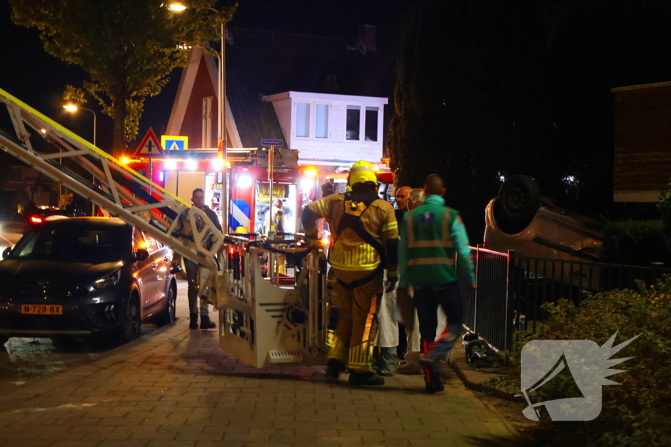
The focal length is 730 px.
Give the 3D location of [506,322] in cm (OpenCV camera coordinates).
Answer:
(183, 106, 780)

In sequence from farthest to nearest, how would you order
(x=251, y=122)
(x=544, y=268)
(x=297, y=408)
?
(x=251, y=122)
(x=544, y=268)
(x=297, y=408)

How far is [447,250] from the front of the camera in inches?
262

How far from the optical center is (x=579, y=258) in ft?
38.0

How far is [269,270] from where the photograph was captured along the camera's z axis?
7.58 metres

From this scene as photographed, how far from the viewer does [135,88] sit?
66.3 feet

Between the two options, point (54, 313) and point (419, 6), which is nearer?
point (54, 313)

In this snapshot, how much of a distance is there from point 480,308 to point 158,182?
553 inches

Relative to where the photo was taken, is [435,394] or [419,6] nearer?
[435,394]

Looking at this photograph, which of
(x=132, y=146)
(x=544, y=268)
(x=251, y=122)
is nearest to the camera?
(x=544, y=268)

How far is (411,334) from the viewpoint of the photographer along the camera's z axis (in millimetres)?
7754

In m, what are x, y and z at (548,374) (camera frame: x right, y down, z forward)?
(1.61, 1.14, 5.54)

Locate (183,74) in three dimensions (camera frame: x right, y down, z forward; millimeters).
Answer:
(-7826, -7674, 37500)

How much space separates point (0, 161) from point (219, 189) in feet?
169

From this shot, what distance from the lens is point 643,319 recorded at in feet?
17.1

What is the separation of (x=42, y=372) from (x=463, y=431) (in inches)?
175

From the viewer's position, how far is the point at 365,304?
6.83 meters

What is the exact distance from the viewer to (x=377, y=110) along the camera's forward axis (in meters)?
34.7

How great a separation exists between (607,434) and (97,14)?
1705cm

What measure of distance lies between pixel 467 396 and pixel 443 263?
129cm

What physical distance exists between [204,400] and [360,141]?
28.3 metres

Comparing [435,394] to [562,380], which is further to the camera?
[435,394]

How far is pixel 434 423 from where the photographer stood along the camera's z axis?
227 inches
